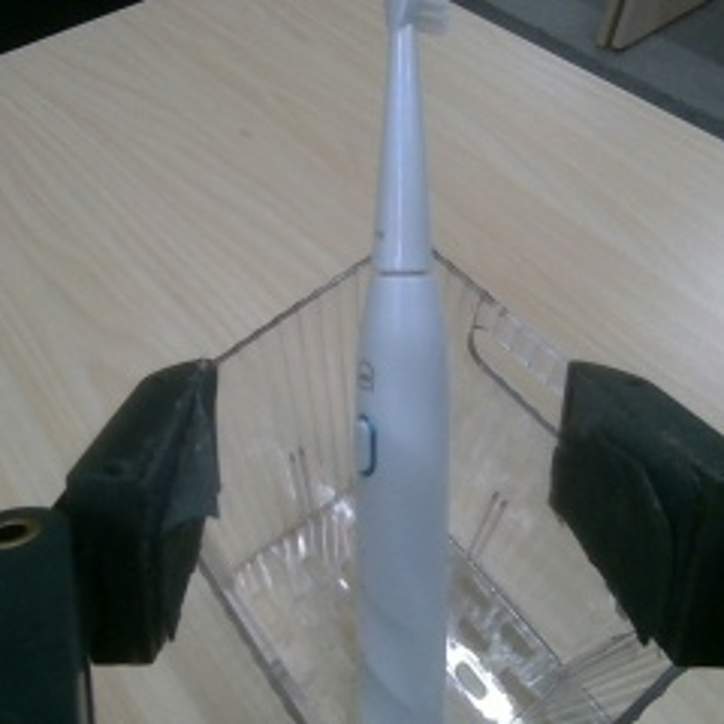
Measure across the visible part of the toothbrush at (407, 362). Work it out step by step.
Physical size ≈ 2.1 cm
Endpoints: (360, 362), (444, 362)
Size in the image = 444 - 360 = 84 px
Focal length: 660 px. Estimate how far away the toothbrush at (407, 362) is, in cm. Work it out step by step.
Depth = focal length * physical size / size in the image = 660 * 2.1 / 84 = 16.5 cm
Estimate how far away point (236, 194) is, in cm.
35.6
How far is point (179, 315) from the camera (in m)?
0.309
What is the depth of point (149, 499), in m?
0.068
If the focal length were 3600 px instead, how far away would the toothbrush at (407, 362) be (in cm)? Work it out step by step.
Depth = focal length * physical size / size in the image = 3600 * 2.1 / 84 = 90.0 cm
